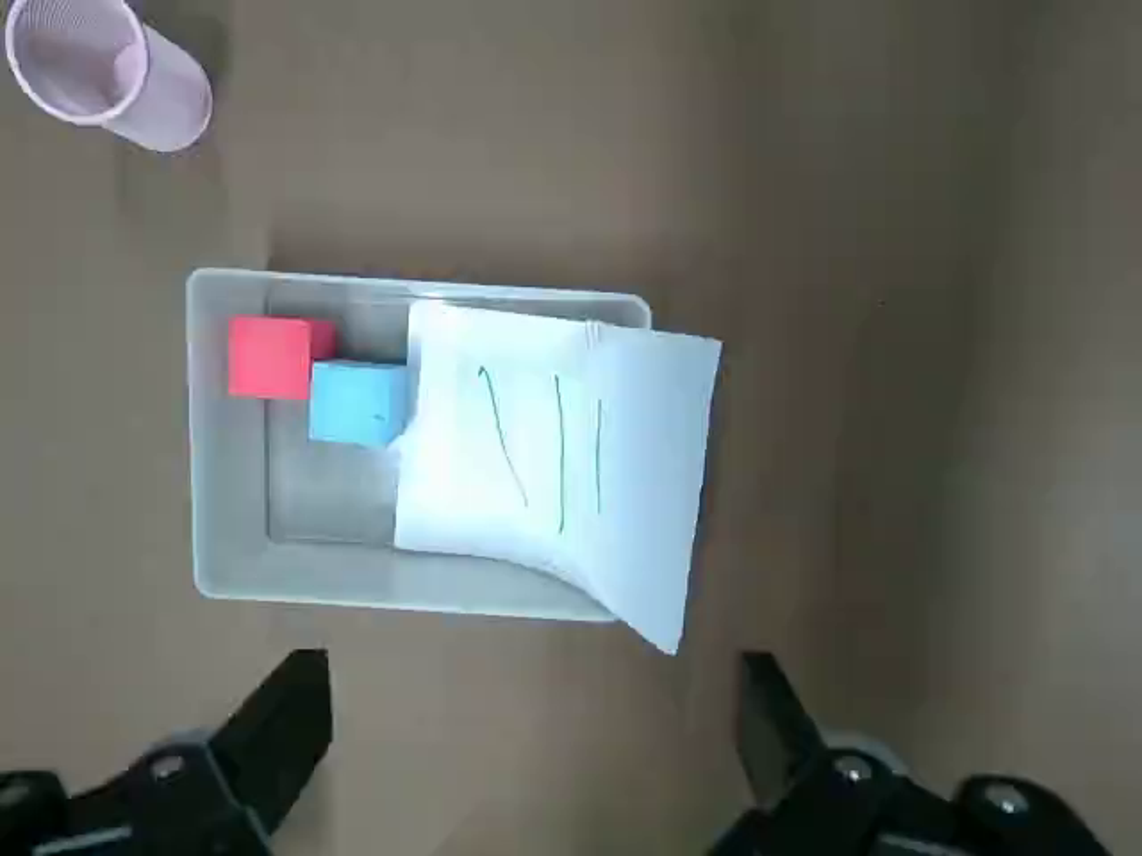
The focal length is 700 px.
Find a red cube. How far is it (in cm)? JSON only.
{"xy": [270, 355], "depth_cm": 51.9}
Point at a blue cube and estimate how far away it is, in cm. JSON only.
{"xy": [355, 402], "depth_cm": 52.8}
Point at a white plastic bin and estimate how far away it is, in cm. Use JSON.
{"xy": [231, 571], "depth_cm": 53.6}
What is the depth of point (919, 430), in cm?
59.8
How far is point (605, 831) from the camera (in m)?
0.66
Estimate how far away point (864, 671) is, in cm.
63.6
